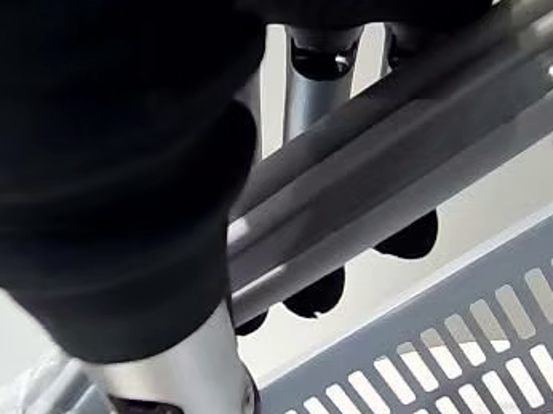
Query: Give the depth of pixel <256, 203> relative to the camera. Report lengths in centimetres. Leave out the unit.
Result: 10.3
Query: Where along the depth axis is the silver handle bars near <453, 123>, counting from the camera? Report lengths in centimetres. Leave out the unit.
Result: 9.7
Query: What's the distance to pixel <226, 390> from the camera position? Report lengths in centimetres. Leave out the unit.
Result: 9.1
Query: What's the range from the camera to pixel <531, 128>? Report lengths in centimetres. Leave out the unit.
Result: 9.7
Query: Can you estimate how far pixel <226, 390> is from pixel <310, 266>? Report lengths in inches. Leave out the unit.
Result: 1.2
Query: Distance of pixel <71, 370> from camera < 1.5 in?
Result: no
